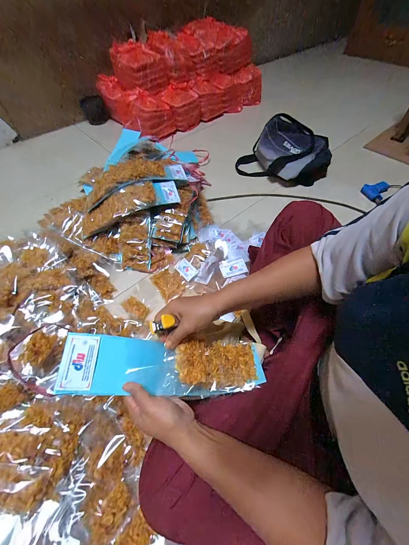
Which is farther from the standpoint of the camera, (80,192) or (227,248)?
(80,192)

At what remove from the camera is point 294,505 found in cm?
24.6

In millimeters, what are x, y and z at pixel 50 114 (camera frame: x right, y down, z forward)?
(-748, -766, 1104)

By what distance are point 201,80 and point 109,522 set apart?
1513 millimetres

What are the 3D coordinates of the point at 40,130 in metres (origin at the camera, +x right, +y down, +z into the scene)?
(-0.818, -0.706, 1.133)

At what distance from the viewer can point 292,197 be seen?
2.812 ft

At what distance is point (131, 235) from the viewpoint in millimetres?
644

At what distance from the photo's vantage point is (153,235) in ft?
2.151

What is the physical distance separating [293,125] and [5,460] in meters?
1.244

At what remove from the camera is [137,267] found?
2.197 ft

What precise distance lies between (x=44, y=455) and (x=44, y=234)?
571 millimetres

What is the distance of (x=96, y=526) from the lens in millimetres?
341

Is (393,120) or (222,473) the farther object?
(393,120)

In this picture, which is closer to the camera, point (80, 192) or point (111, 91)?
point (80, 192)

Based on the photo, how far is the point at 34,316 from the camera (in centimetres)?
48.1

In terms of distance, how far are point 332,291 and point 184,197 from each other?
489mm

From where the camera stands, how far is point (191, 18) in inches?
42.01

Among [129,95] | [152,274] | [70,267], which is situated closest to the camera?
[70,267]

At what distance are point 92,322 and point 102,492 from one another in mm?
311

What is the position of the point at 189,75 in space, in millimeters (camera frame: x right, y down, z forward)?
(-68, -906, 1048)

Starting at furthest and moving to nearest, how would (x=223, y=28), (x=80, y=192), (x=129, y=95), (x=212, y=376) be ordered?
(x=223, y=28) > (x=129, y=95) > (x=80, y=192) > (x=212, y=376)

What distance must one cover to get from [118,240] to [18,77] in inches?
38.27

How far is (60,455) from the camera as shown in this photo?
0.366 meters
